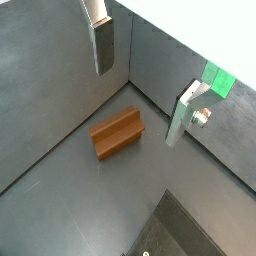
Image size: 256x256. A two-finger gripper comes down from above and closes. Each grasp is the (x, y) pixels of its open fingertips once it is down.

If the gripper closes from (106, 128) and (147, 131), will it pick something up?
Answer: No

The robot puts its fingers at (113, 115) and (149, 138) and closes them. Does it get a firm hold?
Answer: Yes

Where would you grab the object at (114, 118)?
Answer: [[99, 120], [130, 152]]

